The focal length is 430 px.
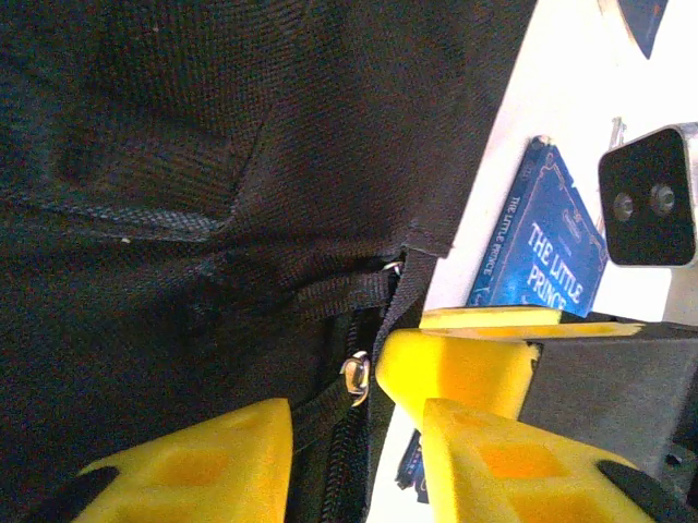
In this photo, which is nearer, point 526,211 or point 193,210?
point 193,210

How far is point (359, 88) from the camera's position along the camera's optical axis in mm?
95

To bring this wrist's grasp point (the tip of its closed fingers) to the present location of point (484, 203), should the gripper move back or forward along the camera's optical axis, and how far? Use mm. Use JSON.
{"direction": "forward", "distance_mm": 134}

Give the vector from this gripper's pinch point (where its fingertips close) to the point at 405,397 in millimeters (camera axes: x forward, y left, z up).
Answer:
(10, -12, 2)

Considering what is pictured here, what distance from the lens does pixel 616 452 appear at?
8.8 cm

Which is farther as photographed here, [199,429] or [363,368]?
[363,368]

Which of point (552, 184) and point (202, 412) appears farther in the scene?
point (552, 184)

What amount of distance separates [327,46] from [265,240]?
0.043 m

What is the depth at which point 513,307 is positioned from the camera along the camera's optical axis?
0.509 feet

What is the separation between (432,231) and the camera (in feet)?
0.355

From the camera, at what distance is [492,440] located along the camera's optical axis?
0.071 meters

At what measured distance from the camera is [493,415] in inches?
3.15

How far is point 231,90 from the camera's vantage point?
80 millimetres

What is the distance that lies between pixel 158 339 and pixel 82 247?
0.024 m

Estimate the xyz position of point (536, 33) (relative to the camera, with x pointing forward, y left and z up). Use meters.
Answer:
(0.237, -0.104, 0.127)

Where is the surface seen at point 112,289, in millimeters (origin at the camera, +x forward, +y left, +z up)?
(82, 45, -5)

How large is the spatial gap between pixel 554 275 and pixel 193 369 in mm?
253

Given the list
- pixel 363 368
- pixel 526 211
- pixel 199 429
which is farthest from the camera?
pixel 526 211

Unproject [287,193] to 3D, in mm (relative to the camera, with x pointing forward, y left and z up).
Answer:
(94, 14, 15)

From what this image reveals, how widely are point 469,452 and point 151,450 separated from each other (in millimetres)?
51

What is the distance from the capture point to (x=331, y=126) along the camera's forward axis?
0.312 ft

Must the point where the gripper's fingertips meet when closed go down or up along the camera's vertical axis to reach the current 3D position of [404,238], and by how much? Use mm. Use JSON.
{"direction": "up", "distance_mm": 40}

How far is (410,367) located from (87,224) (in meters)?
0.075

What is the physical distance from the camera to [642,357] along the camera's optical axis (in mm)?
88

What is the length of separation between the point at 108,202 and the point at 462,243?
0.177 meters

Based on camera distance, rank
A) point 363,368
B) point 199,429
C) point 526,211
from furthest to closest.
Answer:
point 526,211 > point 363,368 > point 199,429

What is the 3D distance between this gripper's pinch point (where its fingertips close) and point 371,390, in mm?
17
